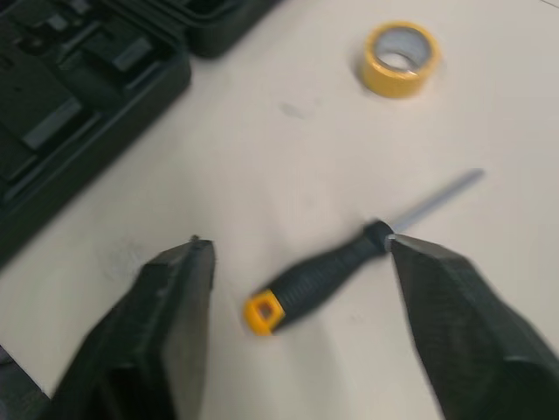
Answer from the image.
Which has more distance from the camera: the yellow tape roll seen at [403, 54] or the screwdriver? The yellow tape roll is further away.
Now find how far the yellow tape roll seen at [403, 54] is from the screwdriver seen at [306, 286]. Estimated: 17.1cm.
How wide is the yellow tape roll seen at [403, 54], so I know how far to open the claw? I'd estimate 4.5cm.
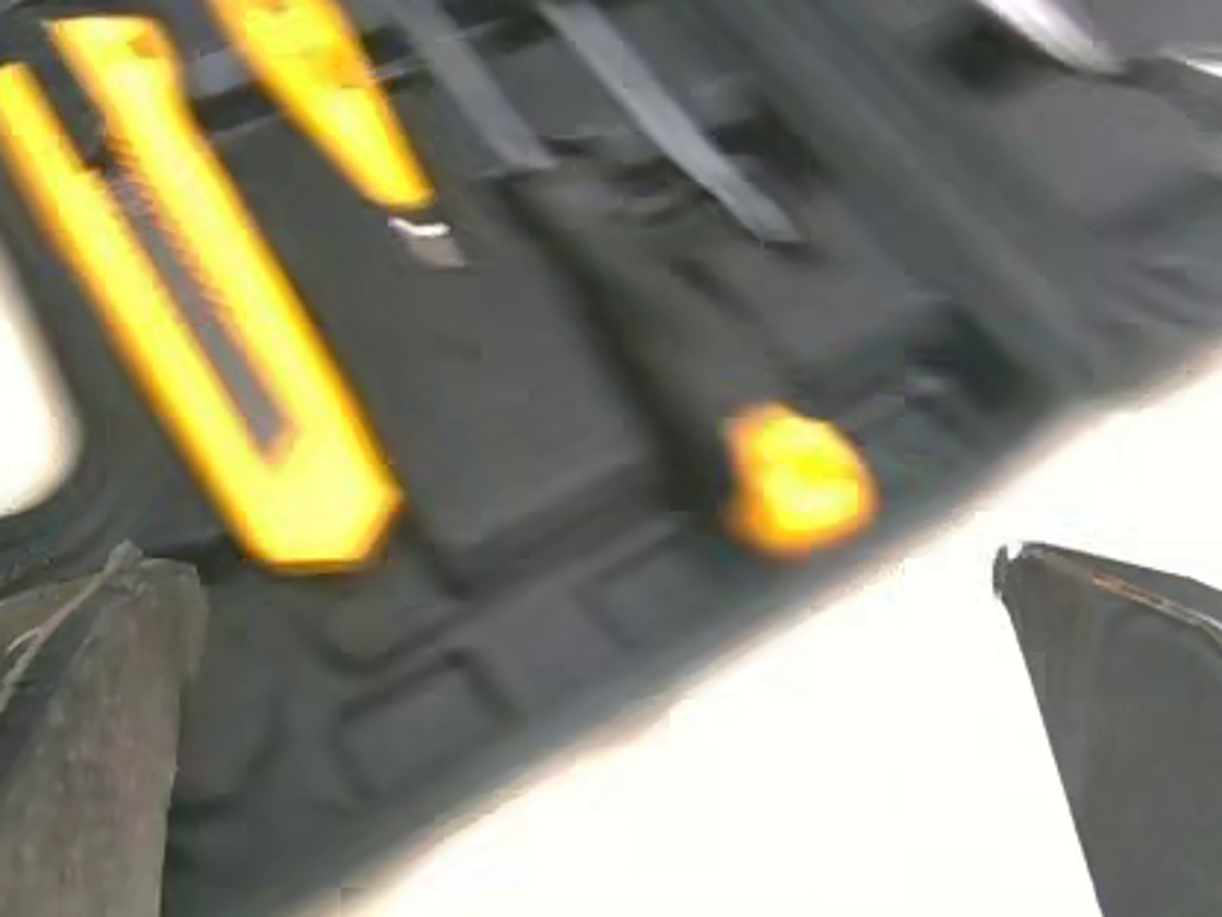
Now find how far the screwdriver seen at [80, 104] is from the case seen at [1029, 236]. Estimated: 17.7cm.
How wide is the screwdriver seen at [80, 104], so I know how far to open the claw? I'd estimate 3.0cm.
